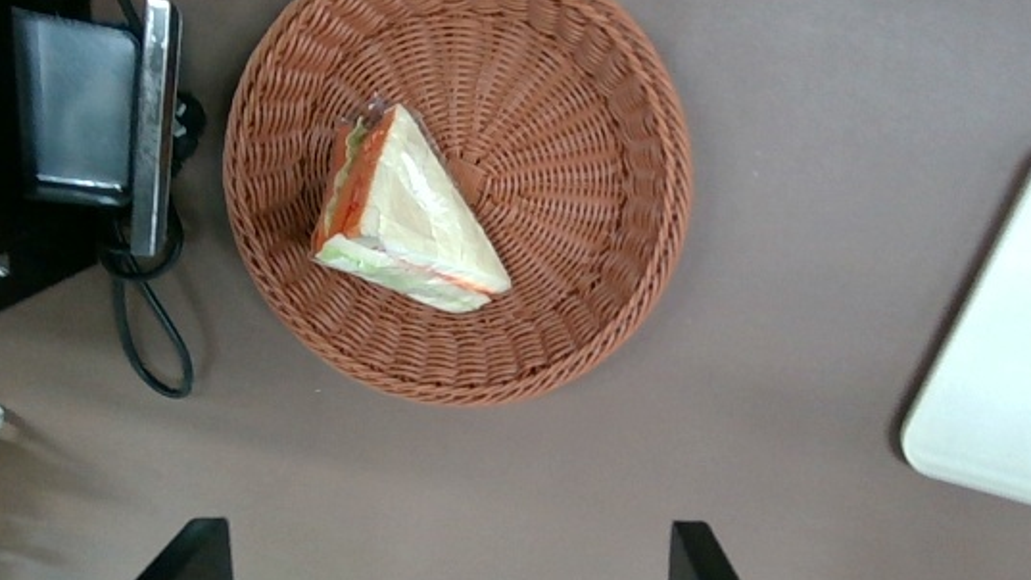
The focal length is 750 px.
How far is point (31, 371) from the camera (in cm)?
57.8
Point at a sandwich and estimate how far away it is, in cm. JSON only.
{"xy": [398, 227], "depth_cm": 41.6}
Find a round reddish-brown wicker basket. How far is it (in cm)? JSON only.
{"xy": [542, 93], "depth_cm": 47.9}
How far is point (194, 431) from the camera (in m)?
0.589
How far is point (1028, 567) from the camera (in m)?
0.599
